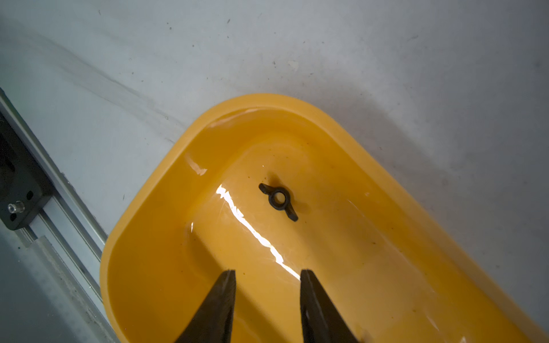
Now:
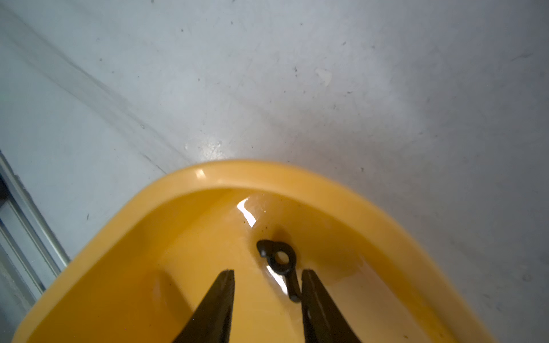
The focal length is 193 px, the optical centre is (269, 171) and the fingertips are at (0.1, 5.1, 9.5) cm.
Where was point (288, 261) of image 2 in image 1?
[284, 199]
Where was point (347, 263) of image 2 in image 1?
[327, 196]
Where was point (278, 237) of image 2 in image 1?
[275, 183]
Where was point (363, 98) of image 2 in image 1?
[321, 76]
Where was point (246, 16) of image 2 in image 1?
[237, 31]
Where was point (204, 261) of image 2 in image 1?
[220, 214]
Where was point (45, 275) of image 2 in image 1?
[86, 256]
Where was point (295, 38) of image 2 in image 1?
[271, 42]
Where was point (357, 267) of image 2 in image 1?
[335, 197]
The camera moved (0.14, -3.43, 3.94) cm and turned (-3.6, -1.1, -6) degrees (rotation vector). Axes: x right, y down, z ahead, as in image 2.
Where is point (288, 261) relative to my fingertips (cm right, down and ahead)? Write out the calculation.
In image 1: (284, 199)
Lens distortion: small
With the camera's turn undone = (284, 199) rotated by (3.6, 1.1, 6) degrees = (285, 188)
Disparity in y = 188 − 261 = -73 px
Pixels from centre = 188 − 171 = 17 px
Depth = (focal length × move down − pixels from centre × move ahead) ÷ disparity = (193 × (-3.43) − 17 × 3.94) ÷ (-73) = (-661.99 − 66.98) ÷ (-73) = -728.97 ÷ (-73) = 10.0 cm
Right of the camera ≈ 1.0 cm
Down from the camera ≈ 4.3 cm
From the fingertips = (right, down, depth) − fingertips = (1.0, 4.3, 10.0) − (0.1, 5.1, 9.5) = (0.9, -0.8, 0.5) cm
Between the fingers? maybe
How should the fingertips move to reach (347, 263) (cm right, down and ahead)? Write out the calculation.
In image 1: (327, 196)
Lens distortion: small
With the camera's turn undone = (327, 196) rotated by (3.6, 1.1, 6) degrees = (328, 190)
Disparity in y = 190 − 263 = -73 px
Pixels from centre = 190 − 171 = 19 px
Depth = (focal length × move down − pixels from centre × move ahead) ÷ disparity = (193 × (-3.43) − 19 × 3.94) ÷ (-73) = (-661.99 − 74.86) ÷ (-73) = -736.85 ÷ (-73) = 10.1 cm
Right of the camera ≈ 4.1 cm
Down from the camera ≈ 4.5 cm
From the fingertips = (right, down, depth) − fingertips = (4.1, 4.5, 10.1) − (0.1, 5.1, 9.5) = (4.0, -0.6, 0.6) cm
Between the fingers? maybe
